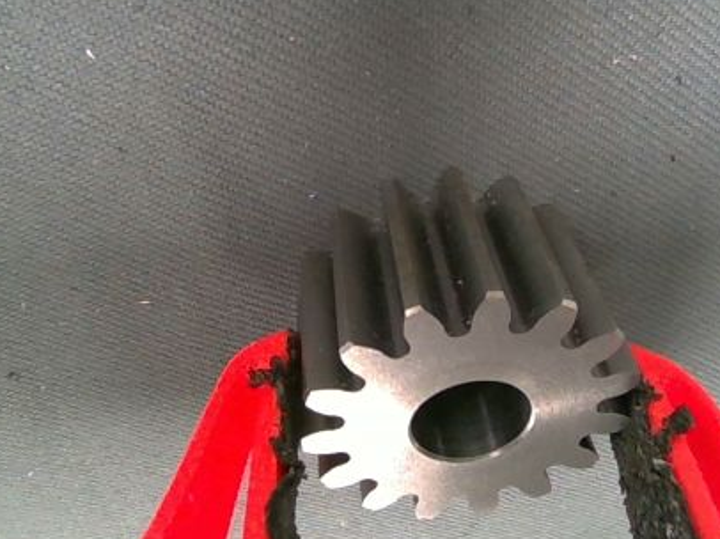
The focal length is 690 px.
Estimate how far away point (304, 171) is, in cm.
8.9
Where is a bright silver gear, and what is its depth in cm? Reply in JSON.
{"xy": [465, 353], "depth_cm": 7.4}
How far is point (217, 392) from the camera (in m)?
0.08
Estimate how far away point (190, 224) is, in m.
0.09
